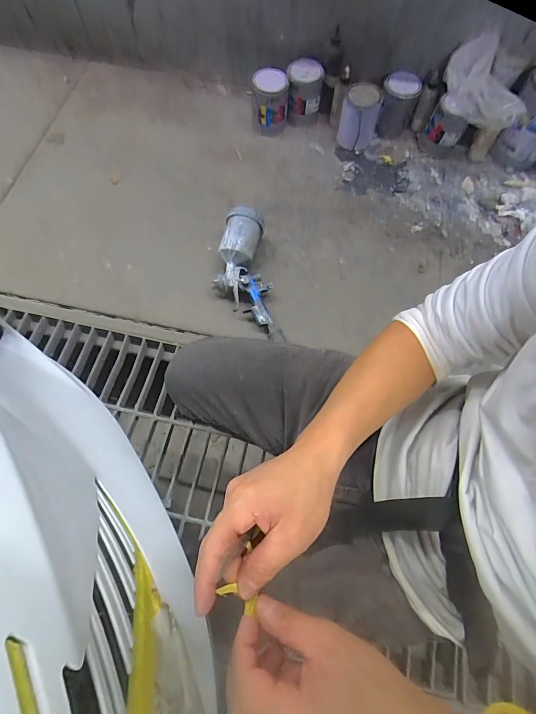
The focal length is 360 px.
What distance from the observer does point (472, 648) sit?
15.18 inches

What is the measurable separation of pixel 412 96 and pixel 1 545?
4.127ft

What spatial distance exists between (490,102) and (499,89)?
3.2 cm

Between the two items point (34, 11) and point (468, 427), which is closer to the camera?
point (468, 427)

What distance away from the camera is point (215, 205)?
3.403 ft

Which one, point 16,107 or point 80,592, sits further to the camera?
point 16,107

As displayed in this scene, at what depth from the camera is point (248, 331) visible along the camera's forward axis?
0.883 meters

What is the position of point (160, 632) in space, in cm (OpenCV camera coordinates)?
(-9.3, 23.7, 32.0)

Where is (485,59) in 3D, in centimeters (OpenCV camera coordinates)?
(55.4, -75.9, 91.0)

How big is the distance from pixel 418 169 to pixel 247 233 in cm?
56.5

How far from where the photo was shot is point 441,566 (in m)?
0.375

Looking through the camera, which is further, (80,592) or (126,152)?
(126,152)

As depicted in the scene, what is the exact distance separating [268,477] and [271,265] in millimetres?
743

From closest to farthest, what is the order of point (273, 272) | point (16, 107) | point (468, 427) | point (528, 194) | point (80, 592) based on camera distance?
1. point (80, 592)
2. point (468, 427)
3. point (273, 272)
4. point (528, 194)
5. point (16, 107)

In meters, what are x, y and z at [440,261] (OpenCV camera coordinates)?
(0.463, -0.256, 0.969)

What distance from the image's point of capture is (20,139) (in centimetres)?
119.6

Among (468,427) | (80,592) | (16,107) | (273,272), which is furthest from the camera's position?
(16,107)

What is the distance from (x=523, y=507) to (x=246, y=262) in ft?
2.441

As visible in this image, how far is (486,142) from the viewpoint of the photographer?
40.65 inches

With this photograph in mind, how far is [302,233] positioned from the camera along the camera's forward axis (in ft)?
3.343

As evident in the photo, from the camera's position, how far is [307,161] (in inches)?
42.80

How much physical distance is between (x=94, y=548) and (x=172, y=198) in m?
0.975

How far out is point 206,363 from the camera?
608 millimetres
